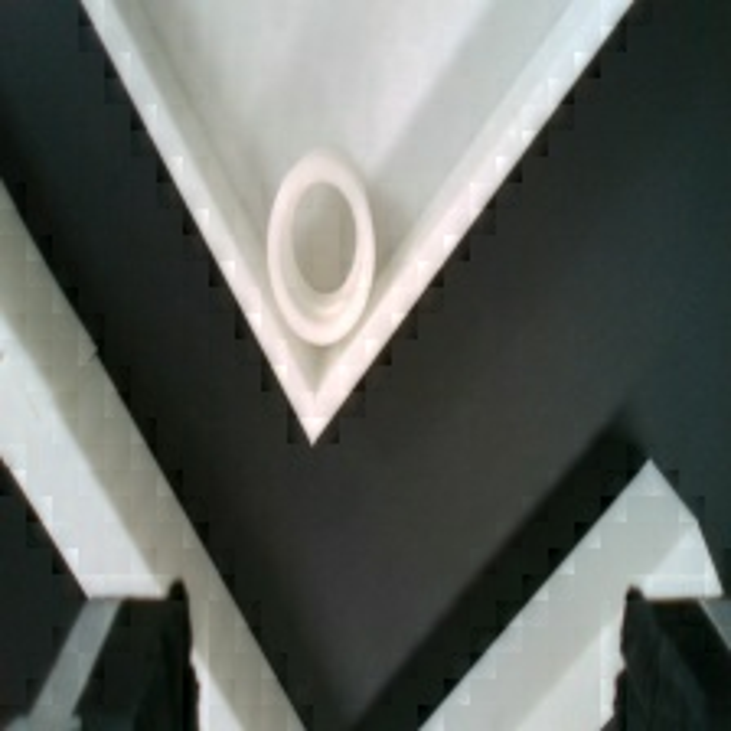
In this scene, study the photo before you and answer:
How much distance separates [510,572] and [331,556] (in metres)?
0.073

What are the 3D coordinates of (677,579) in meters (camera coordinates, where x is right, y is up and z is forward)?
(0.108, -0.043, 0.182)

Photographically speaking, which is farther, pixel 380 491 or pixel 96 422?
pixel 380 491

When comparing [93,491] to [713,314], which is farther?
[713,314]

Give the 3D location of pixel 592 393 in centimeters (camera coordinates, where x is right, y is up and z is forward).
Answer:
(8.5, -0.7, 19.9)

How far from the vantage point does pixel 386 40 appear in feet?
0.564

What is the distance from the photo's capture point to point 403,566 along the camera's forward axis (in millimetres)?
208

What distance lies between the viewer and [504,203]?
185 millimetres

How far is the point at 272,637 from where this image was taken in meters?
0.211

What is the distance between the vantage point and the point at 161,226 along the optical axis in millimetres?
181

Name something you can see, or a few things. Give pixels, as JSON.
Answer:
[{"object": "round hole ring", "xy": [318, 246]}]

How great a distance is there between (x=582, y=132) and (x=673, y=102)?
0.108 feet

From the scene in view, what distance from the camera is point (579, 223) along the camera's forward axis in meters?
0.188

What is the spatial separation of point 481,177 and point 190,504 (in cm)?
12.8

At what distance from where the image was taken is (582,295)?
193 mm

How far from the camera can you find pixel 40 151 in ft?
0.576

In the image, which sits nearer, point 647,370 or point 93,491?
point 93,491
